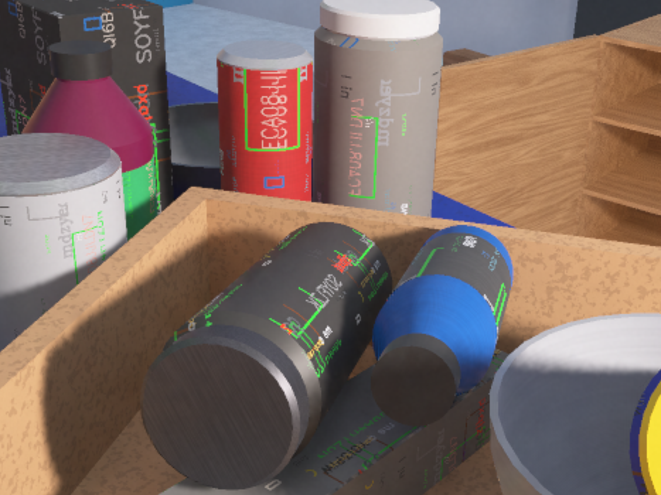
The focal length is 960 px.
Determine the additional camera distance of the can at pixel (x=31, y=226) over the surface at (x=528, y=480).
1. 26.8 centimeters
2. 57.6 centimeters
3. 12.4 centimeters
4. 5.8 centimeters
3. 12.4 centimeters
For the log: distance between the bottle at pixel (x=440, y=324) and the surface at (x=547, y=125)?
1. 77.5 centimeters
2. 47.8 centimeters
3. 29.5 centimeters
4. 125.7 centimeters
4. 125.7 centimeters
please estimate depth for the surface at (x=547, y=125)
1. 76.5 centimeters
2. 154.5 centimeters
2. 154.5 centimeters
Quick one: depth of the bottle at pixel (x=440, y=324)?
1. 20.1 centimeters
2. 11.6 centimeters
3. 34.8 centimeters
3. 34.8 centimeters
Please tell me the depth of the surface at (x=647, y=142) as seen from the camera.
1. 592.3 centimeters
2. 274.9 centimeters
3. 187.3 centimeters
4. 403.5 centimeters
3. 187.3 centimeters
